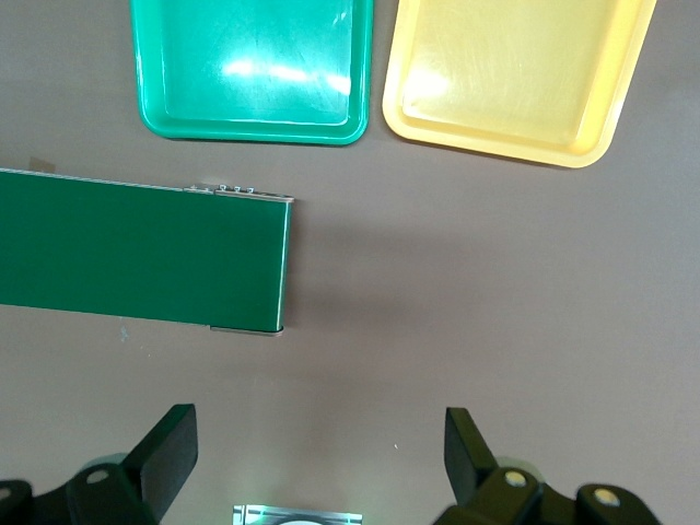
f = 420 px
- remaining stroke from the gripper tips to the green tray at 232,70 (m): 0.342
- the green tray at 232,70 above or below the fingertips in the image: above
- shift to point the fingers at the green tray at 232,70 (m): 0.122 to the left, 0.240 up
